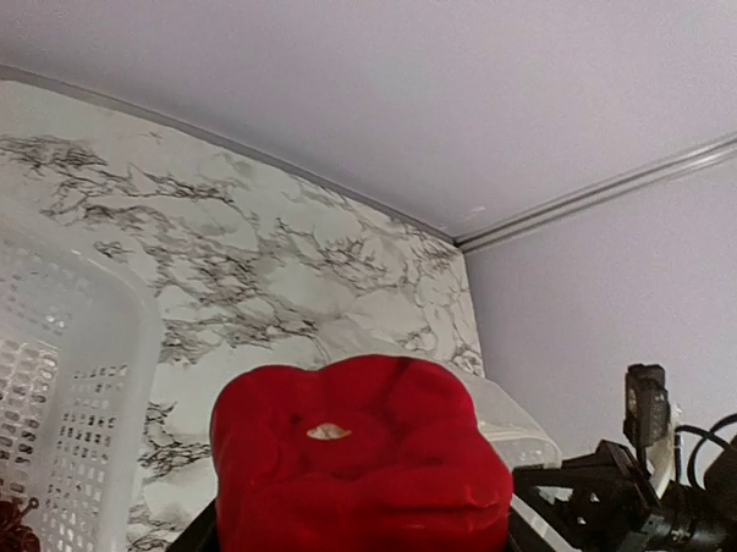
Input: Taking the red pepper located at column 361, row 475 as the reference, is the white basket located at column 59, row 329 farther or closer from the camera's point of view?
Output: farther
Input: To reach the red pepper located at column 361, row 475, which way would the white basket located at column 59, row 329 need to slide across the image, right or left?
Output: right
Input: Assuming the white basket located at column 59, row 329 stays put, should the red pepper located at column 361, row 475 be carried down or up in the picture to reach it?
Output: up
